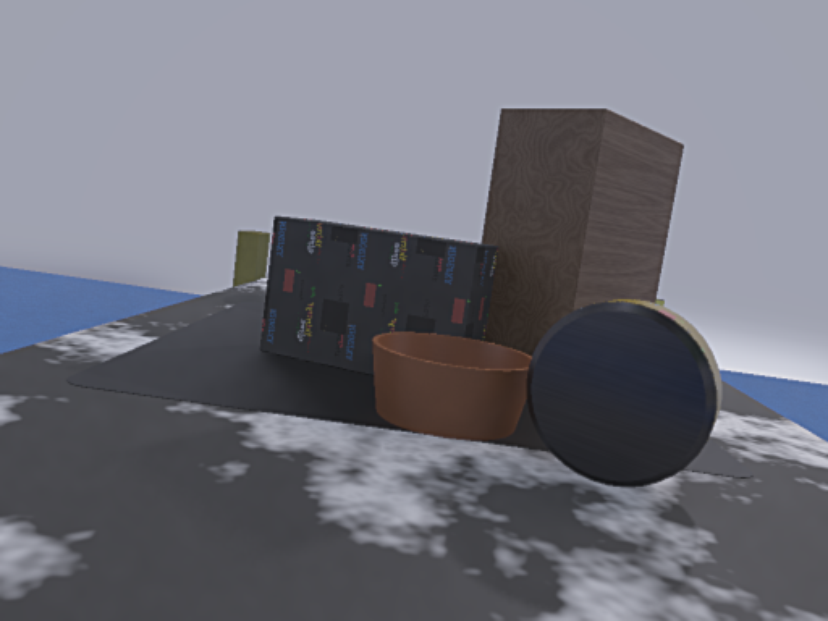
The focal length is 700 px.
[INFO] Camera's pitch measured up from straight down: 83 deg
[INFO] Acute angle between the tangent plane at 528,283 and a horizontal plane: 90 deg
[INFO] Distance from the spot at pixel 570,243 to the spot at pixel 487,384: 0.152 m
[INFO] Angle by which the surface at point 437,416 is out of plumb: 11 deg
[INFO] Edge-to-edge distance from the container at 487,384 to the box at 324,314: 0.011 m
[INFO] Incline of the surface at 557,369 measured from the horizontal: 90 deg
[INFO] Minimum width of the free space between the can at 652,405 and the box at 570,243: 0.106 m
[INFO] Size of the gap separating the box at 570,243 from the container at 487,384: 0.058 m
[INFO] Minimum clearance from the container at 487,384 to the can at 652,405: 0.009 m
